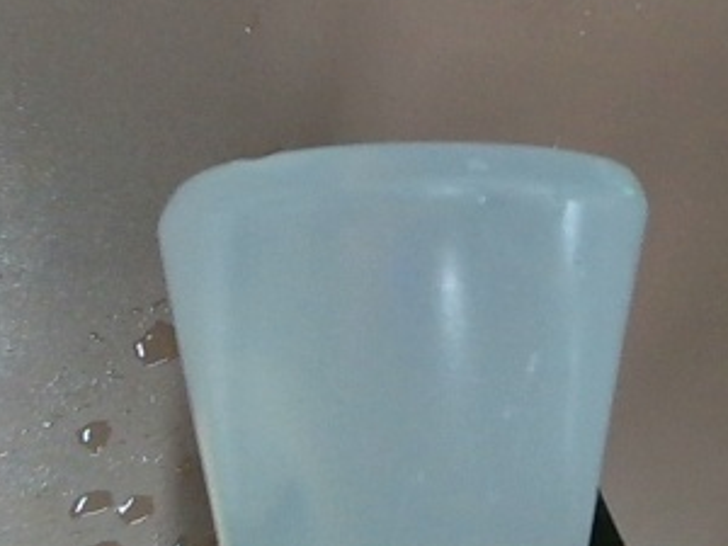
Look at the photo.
- what depth is the spot at pixel [289, 406] at
A) 0.13m B) 0.07m
- A)
- If you measured from the camera, would the spot at pixel [348, 47] or the spot at pixel [646, 234] be closer?
A) the spot at pixel [348, 47] B) the spot at pixel [646, 234]
- A)
- camera to the spot at pixel [656, 459] distance pls
A) 1.45m B) 0.61m C) 0.94m
- B)
- Tell me how far into the scene the spot at pixel [134, 326] sits, measured from the camera.
A) 0.42m B) 0.20m C) 0.10m
- A)
- Give me the range from the camera to the spot at pixel [724, 241].
A) 0.73m B) 0.52m
- B)
- How distant is the spot at pixel [724, 241] from the spot at pixel [289, 406]?
A) 0.88m B) 1.24m C) 0.45m D) 0.63m
- C)
- Checking: how far is the spot at pixel [394, 66] from my camera right now?
A) 0.26m B) 0.39m C) 0.87m D) 0.58m
- B)
